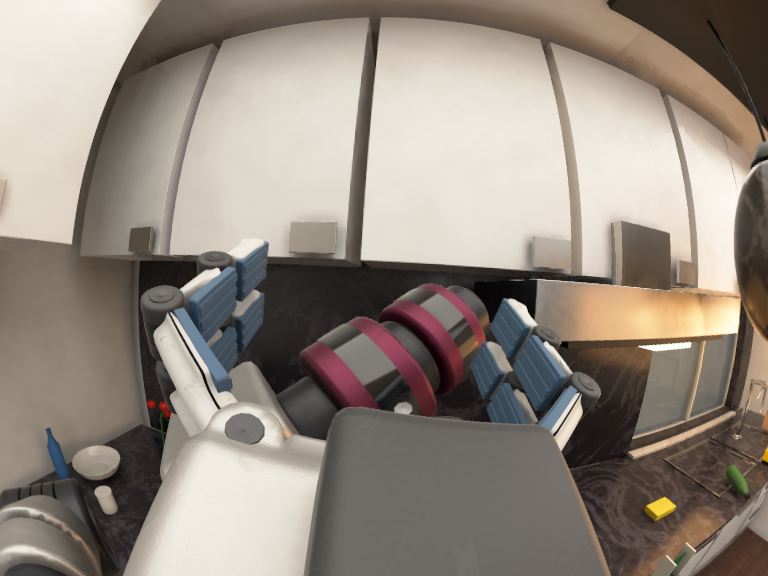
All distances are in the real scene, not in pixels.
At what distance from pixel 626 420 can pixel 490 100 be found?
1647 mm

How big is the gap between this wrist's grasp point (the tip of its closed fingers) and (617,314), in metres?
0.620

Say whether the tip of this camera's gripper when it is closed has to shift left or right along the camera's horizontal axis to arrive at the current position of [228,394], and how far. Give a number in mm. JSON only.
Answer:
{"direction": "left", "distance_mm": 34}

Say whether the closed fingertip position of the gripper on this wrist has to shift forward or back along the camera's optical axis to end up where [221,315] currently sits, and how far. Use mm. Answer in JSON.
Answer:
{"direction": "back", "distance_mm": 53}

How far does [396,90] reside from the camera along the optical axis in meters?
0.724

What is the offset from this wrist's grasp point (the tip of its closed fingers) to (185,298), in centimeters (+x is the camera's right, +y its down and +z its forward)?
(-6.3, -0.9, -6.8)

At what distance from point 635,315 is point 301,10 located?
1445mm

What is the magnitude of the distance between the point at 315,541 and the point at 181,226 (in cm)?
98.8

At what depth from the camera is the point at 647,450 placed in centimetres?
104.4

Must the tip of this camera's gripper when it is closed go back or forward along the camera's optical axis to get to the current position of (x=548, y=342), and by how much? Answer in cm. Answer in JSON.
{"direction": "back", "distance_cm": 3.7}

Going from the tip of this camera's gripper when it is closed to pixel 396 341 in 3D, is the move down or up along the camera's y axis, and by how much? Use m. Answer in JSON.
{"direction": "down", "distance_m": 0.022}

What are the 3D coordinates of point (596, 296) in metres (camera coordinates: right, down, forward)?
(0.440, 0.018, 0.504)

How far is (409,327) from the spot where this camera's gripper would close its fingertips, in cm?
7.0

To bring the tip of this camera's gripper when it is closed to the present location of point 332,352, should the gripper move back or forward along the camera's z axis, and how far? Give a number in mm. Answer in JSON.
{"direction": "forward", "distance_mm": 33}

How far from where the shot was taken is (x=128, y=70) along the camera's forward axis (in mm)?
801

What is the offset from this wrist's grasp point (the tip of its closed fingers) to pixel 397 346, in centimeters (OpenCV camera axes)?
(1.1, 2.5, 3.5)

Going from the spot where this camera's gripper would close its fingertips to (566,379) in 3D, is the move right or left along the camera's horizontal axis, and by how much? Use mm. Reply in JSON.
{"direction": "right", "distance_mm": 73}

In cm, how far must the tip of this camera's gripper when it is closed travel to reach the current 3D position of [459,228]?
62.6

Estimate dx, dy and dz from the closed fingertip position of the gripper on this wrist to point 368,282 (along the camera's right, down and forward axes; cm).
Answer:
(-5.8, -3.3, 99.5)

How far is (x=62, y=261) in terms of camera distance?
80.4cm
